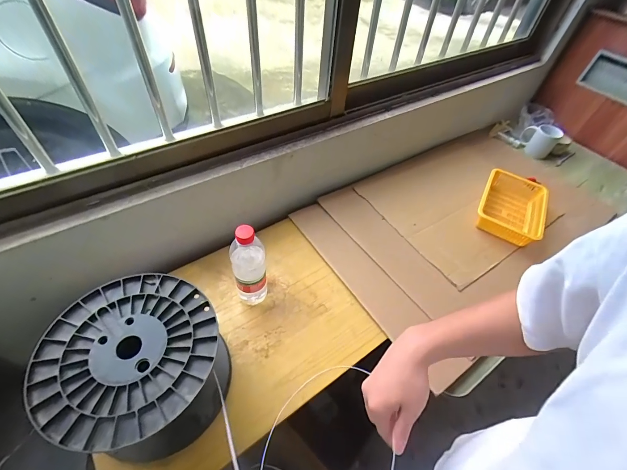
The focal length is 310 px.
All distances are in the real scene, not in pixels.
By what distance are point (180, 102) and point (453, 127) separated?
1.414 m

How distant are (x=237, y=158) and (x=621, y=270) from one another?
2.138 ft

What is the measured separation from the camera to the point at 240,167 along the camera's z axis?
0.677m

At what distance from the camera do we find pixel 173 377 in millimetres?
428

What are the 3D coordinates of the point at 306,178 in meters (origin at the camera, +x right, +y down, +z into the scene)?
(-0.018, -0.154, 0.850)

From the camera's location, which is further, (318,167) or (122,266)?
(318,167)

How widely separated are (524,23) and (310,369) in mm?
1397

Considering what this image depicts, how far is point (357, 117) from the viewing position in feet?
2.707

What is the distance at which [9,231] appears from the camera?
54.6 centimetres

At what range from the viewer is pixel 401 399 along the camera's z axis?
0.369m

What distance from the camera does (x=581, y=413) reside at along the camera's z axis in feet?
0.715

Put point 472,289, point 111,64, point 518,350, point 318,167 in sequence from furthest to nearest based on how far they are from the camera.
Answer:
point 111,64 → point 318,167 → point 472,289 → point 518,350

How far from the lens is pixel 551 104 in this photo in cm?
126.8

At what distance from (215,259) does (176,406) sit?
36.8 cm

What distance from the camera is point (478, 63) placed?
1018mm

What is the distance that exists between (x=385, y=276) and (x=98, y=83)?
4.591 ft

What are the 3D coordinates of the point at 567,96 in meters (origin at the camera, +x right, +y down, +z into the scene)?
(1.014, -0.553, 1.233)

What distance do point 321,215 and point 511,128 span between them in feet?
3.218

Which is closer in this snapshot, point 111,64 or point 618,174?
point 618,174

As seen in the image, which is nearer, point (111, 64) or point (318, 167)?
point (318, 167)

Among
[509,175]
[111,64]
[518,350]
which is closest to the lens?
[518,350]

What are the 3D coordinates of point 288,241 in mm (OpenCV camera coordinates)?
(-62, 17, 788)

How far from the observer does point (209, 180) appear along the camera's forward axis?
669mm
